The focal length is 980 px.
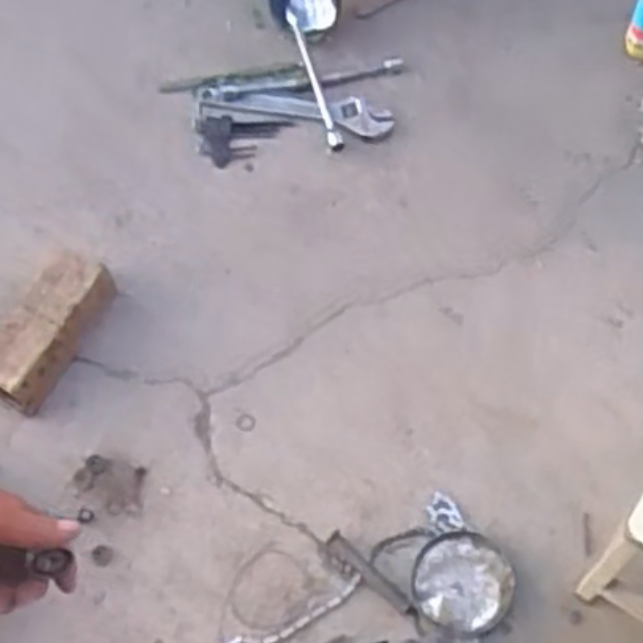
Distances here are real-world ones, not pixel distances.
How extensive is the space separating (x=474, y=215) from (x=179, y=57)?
2.042 ft

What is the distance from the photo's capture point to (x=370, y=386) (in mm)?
1551

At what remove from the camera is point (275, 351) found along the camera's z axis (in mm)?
1563

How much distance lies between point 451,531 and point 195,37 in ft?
3.375

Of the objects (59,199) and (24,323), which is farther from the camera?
(59,199)

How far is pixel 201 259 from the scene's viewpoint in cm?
163.1

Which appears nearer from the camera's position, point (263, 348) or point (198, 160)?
point (263, 348)

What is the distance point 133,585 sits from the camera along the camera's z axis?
4.646 feet

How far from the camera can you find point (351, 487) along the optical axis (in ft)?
4.856

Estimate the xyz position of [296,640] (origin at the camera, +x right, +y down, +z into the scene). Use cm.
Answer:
(-3.3, 44.0, 136.0)

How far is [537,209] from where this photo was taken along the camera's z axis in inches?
66.92

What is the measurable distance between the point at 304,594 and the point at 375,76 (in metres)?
0.947

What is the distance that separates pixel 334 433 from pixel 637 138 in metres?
0.794

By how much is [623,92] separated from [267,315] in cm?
80.5

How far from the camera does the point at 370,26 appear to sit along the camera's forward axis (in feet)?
6.106

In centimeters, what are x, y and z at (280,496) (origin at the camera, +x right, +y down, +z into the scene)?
(-6.0, 26.4, 148.8)

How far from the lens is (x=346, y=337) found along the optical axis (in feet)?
5.145

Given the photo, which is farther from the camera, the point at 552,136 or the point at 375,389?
the point at 552,136

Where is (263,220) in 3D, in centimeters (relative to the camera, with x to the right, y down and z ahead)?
(-9.7, -17.2, 167.5)

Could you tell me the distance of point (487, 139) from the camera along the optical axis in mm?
1768

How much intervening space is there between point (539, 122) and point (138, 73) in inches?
29.18
